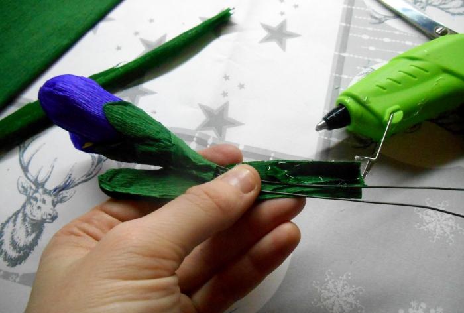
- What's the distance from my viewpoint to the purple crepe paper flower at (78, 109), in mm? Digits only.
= 213
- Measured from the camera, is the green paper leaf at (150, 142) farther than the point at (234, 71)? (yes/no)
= no
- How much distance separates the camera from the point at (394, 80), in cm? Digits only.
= 23.8
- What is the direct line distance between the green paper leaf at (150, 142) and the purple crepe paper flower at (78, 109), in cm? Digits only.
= 3.8
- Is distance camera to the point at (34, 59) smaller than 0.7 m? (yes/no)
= yes
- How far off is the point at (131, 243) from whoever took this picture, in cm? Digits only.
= 18.4
